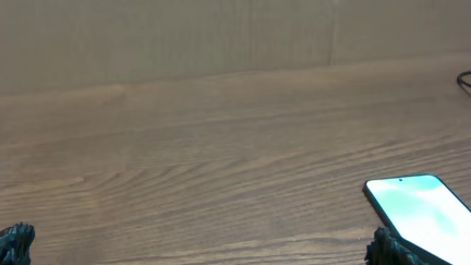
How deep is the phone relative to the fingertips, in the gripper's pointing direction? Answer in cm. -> Approx. 18 cm.
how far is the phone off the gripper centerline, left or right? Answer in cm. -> 19 cm right, more or less.
